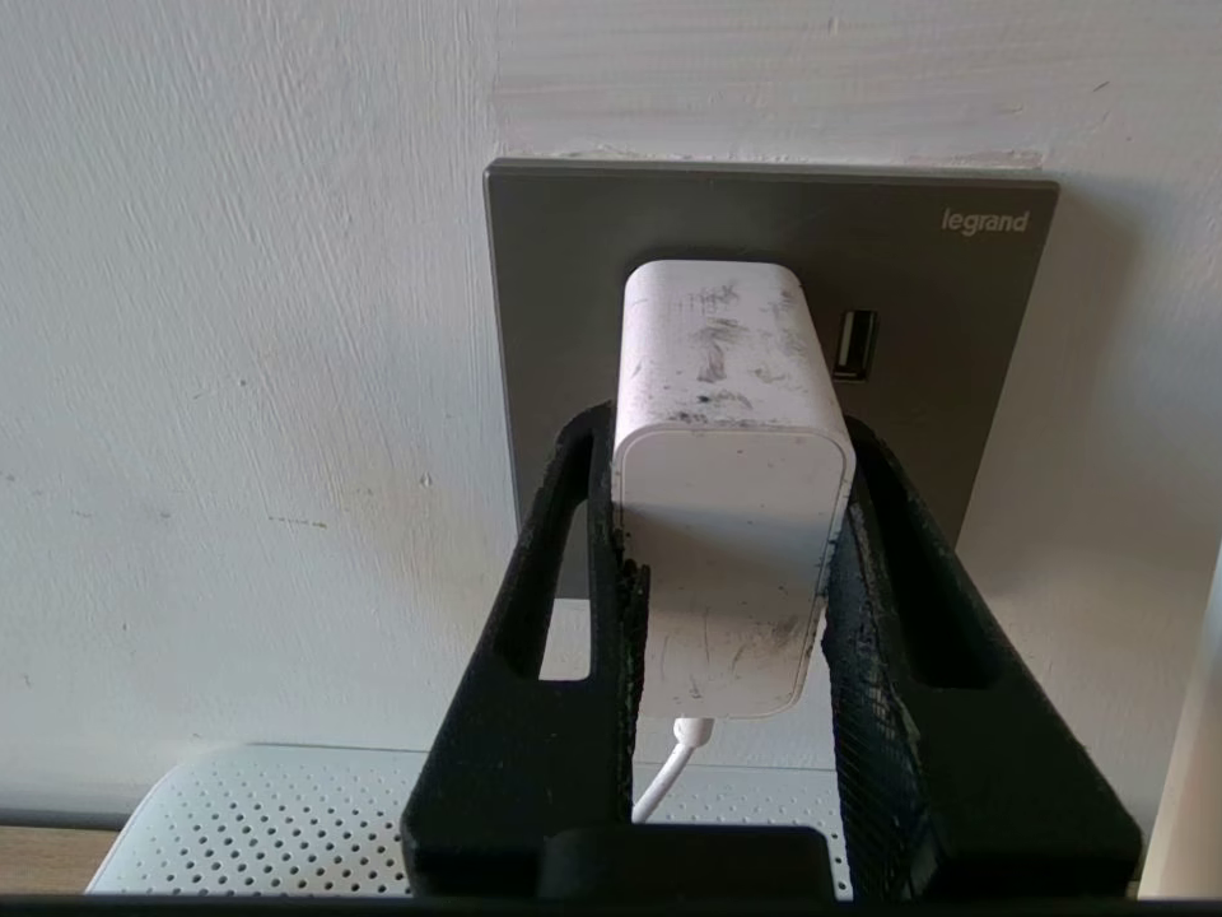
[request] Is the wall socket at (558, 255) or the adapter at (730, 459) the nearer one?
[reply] Looks like the adapter.
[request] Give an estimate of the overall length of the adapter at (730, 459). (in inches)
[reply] Maybe 2.7 inches.
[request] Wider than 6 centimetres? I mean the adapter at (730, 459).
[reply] No.
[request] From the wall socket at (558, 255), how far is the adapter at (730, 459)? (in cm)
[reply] That's roughly 5.1 centimetres.
